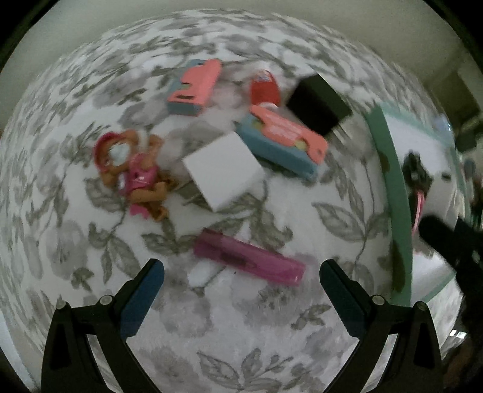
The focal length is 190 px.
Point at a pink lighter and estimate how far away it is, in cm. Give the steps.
Location: (212, 245)
Edge pixels: (244, 271), (253, 246)
Size in pixels = sqrt((253 - 244)^2 + (271 - 246)^2) = 27 px
Actual size ≈ 1.8 cm
Depth = focal length * actual size / size in pixels = 190 * 1.8 / 27 = 12.7 cm
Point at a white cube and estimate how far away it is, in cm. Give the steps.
Location: (223, 168)
Edge pixels: (197, 186), (250, 152)
Size in pixels = sqrt((250 - 197)^2 + (186 - 152)^2) = 63 px
Actual size ≈ 4.1 cm
Depth = focal length * actual size / size in pixels = 190 * 4.1 / 63 = 12.4 cm
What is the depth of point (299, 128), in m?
0.13
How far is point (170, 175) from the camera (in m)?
0.14
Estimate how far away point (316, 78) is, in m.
0.12
